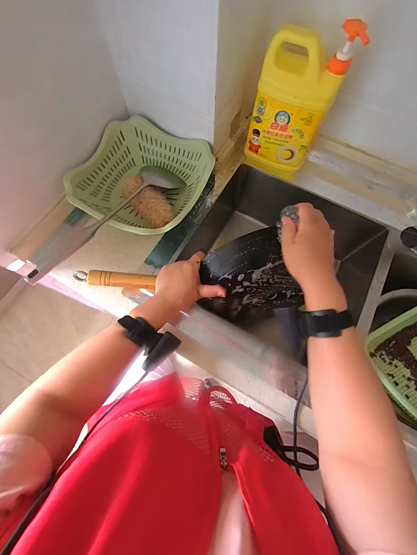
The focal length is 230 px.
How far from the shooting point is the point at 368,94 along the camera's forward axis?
47.4 centimetres

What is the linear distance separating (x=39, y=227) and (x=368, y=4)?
71.0cm

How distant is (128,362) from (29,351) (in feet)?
4.040

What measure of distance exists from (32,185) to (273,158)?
1.656 ft

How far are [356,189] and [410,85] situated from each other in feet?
0.694

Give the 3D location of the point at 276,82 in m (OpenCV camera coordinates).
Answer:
(0.122, -0.354, 0.422)

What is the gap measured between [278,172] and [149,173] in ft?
1.032

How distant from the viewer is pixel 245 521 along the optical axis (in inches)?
7.79

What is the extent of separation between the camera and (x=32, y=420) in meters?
0.258

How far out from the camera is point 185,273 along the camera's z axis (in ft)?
1.349

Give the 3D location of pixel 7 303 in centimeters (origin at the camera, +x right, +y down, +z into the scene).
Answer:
(-106.4, 13.6, 123.1)

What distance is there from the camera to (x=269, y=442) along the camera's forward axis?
44.0 centimetres

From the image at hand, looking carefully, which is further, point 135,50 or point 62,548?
point 135,50

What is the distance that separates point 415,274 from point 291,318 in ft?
1.555

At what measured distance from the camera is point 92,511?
17.0cm

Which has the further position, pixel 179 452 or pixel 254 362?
pixel 254 362

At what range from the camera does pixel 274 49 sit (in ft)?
1.298

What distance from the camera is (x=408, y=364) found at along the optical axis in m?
0.533

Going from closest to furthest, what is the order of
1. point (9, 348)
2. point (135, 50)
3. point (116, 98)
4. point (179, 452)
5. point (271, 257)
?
point (179, 452) < point (271, 257) < point (135, 50) < point (116, 98) < point (9, 348)

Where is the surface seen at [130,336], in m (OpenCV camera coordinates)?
(-0.119, 0.092, 0.358)

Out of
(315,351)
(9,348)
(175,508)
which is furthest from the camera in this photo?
(9,348)

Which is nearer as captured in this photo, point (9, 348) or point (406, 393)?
point (406, 393)

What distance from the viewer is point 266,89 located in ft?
1.438
